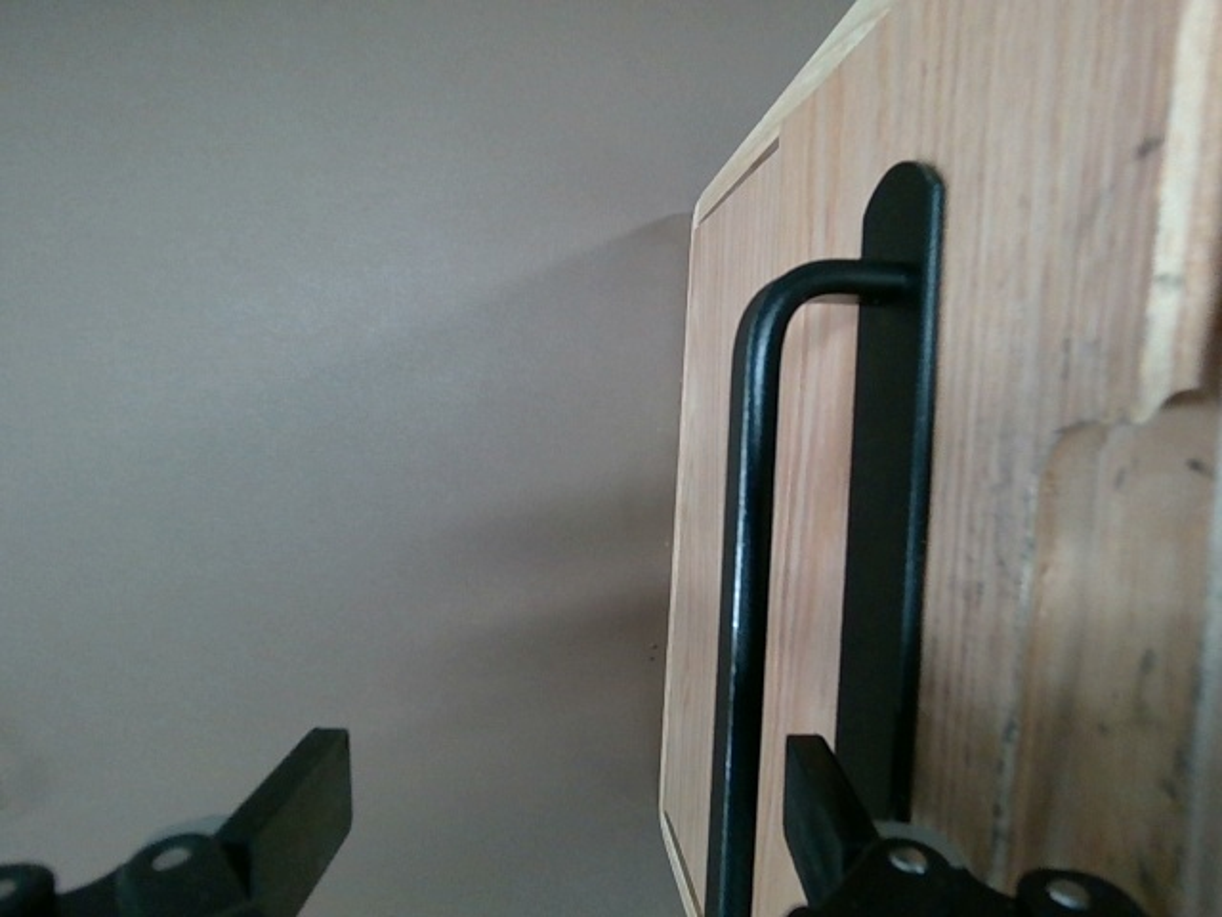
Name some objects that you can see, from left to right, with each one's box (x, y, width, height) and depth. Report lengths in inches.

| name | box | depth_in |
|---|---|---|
| wooden door | [661, 0, 561, 917] | 4.5 |
| black metal door handle | [705, 162, 236, 755] | 5.9 |

